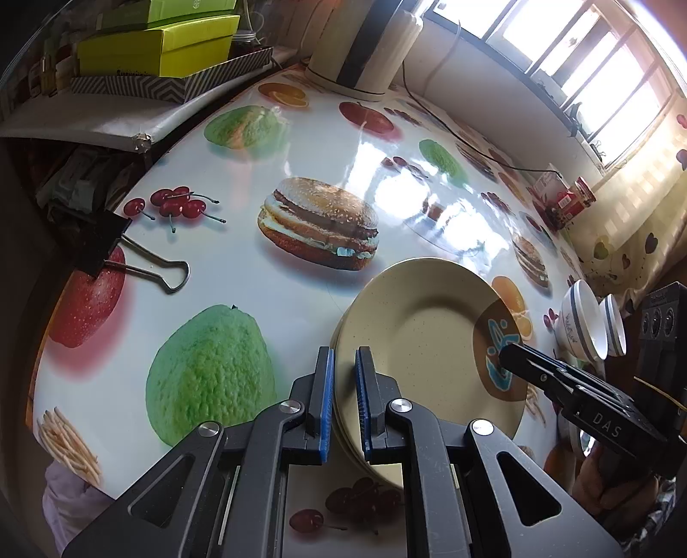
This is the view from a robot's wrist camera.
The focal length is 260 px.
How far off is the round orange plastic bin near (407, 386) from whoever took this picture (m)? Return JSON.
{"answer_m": null}
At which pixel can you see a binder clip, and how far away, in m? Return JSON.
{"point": [125, 253], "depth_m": 0.132}
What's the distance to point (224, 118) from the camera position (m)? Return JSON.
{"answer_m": 0.215}
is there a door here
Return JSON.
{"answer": false}
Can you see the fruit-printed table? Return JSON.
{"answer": true}
